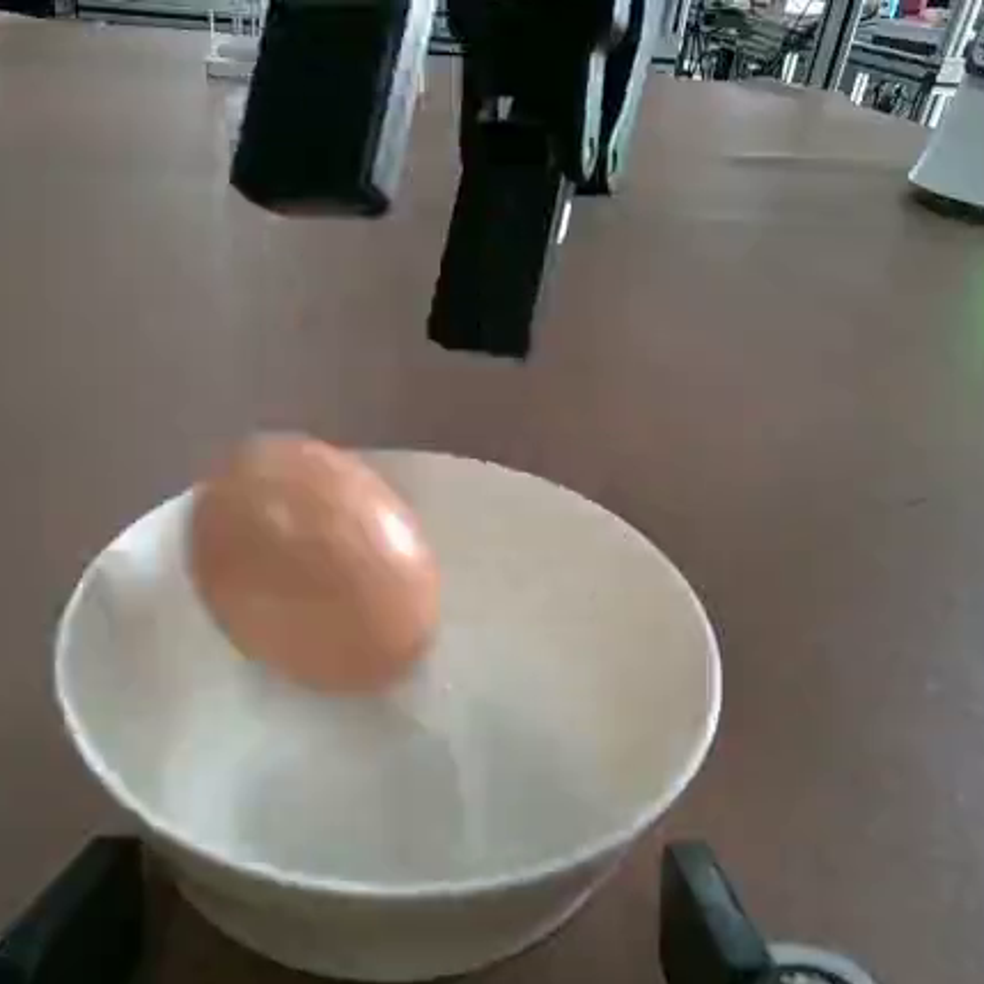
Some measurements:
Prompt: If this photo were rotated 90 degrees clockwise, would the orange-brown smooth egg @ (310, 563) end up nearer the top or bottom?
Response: top

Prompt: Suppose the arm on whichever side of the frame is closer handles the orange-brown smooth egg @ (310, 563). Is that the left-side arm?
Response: yes

